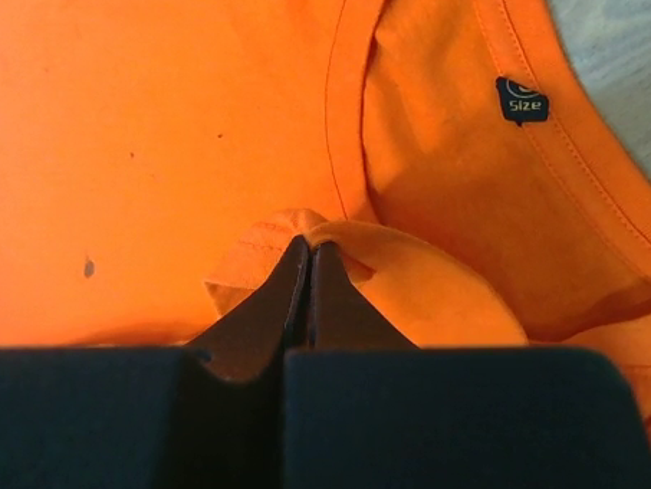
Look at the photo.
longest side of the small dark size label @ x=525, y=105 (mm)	17
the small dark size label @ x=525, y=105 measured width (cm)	1.1
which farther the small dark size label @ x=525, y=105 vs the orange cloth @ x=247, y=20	orange cloth
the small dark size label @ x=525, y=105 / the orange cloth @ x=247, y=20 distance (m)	0.129
